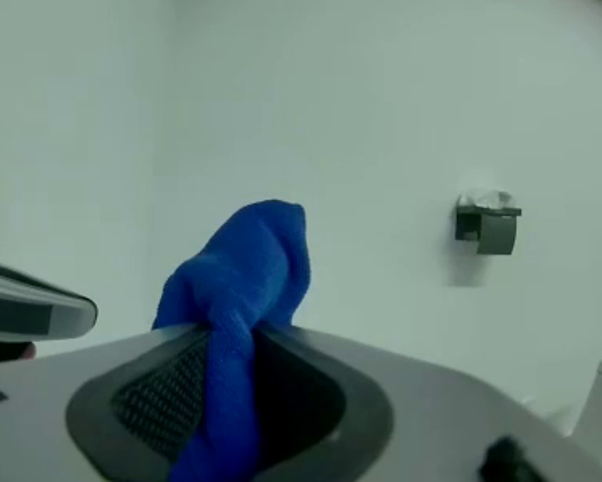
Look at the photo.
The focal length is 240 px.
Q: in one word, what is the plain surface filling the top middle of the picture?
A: wall
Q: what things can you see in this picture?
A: there's a blue cloth, a pale wall, a paper roll holder with something white and crumpled on top, a grey and white gripper part, and a blurry dark object.
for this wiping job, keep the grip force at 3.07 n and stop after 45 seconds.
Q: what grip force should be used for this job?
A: the grip force should be 3.07 n.
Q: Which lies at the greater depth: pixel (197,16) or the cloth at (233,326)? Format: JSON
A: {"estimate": "pixel (197,16)"}
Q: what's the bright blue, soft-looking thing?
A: a blue cloth
